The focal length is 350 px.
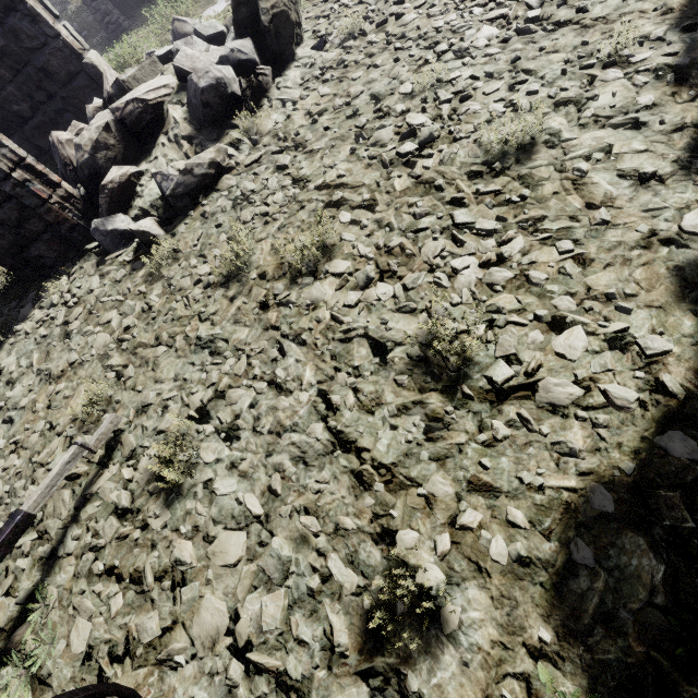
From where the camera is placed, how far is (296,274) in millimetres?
2750

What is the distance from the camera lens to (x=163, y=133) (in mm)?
4168

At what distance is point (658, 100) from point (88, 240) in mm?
5528

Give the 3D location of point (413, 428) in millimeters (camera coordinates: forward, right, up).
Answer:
(1896, 353, -430)

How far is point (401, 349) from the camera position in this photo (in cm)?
213

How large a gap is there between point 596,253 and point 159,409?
3.05m

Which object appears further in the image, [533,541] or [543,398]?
[543,398]

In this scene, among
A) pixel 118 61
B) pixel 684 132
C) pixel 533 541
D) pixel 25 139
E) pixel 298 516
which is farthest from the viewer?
pixel 118 61

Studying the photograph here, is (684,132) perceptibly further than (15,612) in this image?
No

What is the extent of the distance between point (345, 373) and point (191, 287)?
73.6 inches

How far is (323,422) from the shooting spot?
2.11m

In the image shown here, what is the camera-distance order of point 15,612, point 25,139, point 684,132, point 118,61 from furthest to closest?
point 118,61 → point 25,139 → point 15,612 → point 684,132

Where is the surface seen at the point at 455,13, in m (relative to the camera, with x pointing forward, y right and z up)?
(3.67, 1.12, 3.53)

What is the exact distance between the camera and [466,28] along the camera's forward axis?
11.4ft

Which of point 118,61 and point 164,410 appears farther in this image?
point 118,61

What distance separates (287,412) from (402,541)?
3.28 feet

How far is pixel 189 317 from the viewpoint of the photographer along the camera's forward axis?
300 cm

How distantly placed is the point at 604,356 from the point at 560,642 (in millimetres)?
1231

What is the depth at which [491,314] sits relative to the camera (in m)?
2.01

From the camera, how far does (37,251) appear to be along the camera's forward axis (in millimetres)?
4223

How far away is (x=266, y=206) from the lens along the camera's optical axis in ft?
10.9

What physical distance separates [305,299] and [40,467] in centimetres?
259

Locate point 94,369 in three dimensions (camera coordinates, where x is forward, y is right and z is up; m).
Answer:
(3.17, -2.31, -0.18)
